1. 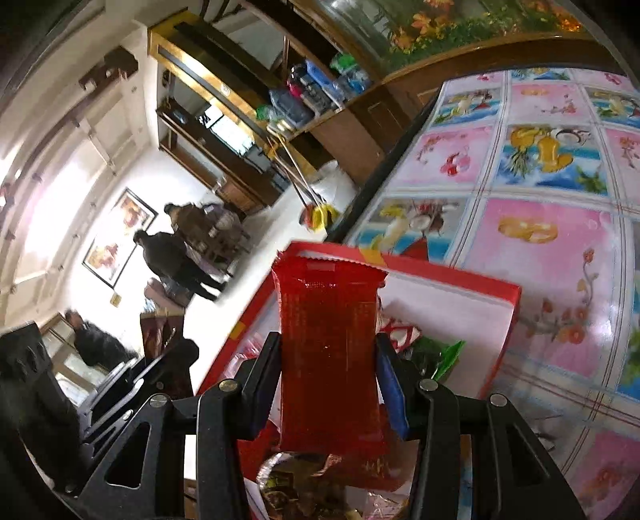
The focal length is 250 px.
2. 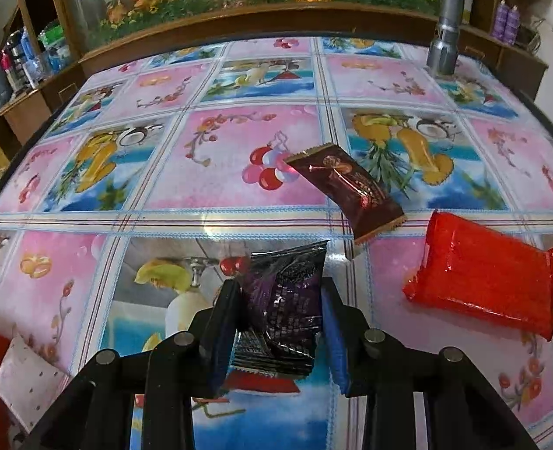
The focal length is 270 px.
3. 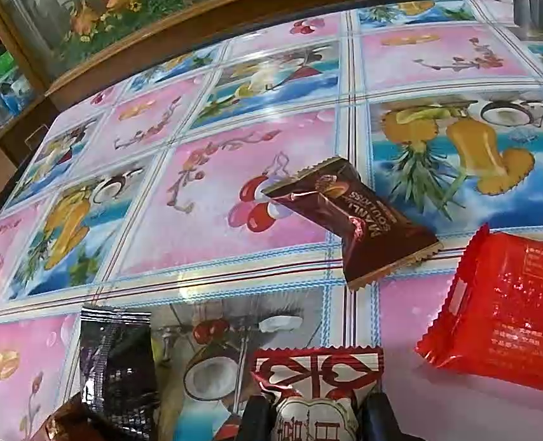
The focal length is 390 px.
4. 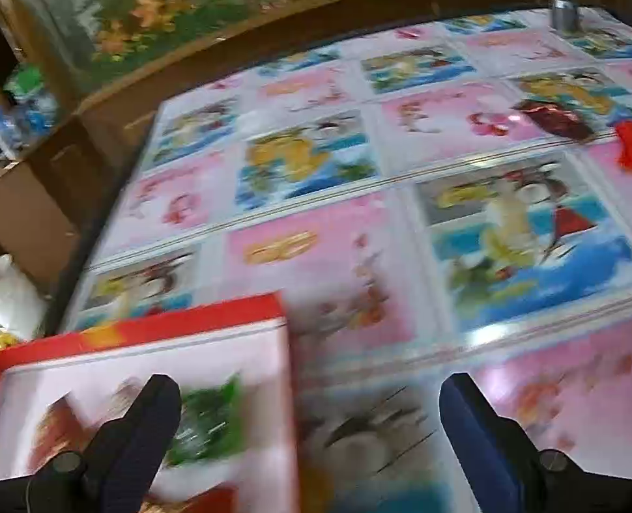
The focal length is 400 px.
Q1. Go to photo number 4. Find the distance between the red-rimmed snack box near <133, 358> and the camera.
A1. 0.23 meters

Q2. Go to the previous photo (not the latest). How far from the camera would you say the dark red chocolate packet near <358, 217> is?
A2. 0.15 meters

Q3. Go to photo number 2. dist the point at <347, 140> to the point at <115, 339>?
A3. 0.21 meters

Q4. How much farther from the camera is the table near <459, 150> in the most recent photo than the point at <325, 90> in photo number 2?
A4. 0.04 meters

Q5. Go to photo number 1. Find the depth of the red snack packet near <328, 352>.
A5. 0.11 meters

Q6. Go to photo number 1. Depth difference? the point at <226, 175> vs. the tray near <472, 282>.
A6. 3.22 meters

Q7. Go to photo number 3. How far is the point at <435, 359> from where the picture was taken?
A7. 0.11 meters

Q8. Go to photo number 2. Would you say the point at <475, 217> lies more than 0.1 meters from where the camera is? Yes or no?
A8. Yes

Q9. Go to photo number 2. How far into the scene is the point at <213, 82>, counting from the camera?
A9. 0.29 meters

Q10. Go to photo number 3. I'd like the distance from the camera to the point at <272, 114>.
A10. 0.28 meters

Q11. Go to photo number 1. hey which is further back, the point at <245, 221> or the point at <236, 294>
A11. The point at <245, 221>

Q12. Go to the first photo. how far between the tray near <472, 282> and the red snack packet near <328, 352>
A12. 0.10 meters

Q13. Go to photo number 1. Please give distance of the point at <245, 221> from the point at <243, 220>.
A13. 0.04 meters

